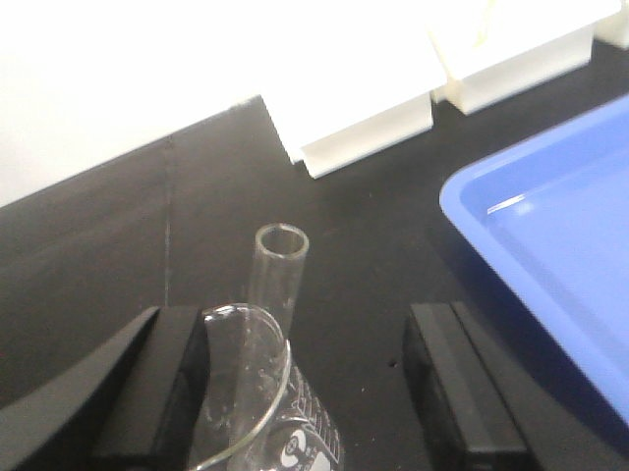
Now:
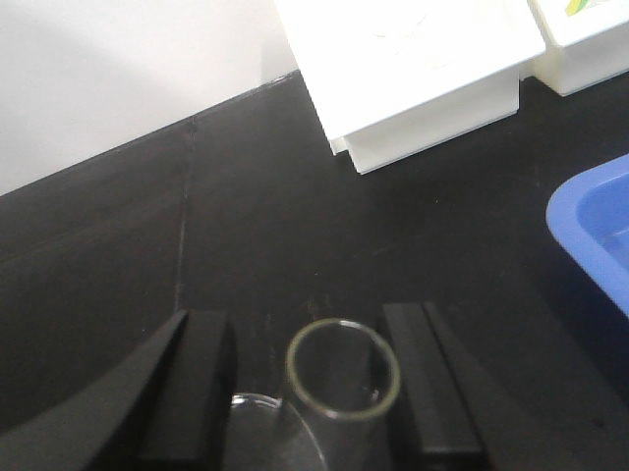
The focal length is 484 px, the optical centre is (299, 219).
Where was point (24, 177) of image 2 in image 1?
[15, 192]
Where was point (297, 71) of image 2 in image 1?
[259, 95]
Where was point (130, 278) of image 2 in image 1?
[124, 268]
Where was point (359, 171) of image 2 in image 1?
[312, 176]
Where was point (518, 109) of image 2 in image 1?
[433, 125]
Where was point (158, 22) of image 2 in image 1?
[140, 55]
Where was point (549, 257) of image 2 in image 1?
[446, 231]
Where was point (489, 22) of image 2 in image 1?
[406, 59]
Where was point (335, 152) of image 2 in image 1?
[293, 161]
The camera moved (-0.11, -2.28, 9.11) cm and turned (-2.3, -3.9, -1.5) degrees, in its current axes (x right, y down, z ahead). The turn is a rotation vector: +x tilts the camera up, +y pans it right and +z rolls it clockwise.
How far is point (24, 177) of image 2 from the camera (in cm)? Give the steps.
Same point in image 1: (15, 192)
Lens distortion: small
Corrected for the turn = (15, 192) rotated by (2.3, 3.9, 1.5) degrees = (58, 167)
Disparity in x = 58 - 24 = 34 px
Pixels from centre = 58 - 299 = -241 px
Depth = (focal length * move right - pixels from centre * move ahead) / disparity = (484 * (-0.11) - (-241) * 9.11) / 34 = (-53.24 - (-2195.51)) / 34 = 2142.27 / 34 = 63.0 cm
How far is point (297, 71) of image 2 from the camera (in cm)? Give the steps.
Same point in image 1: (259, 95)
Lens distortion: small
Corrected for the turn = (259, 95) rotated by (2.3, 3.9, 1.5) degrees = (295, 74)
Disparity in y = 74 - 71 = 3 px, too small to triangulate
Estimated depth ≈ 59.4 cm
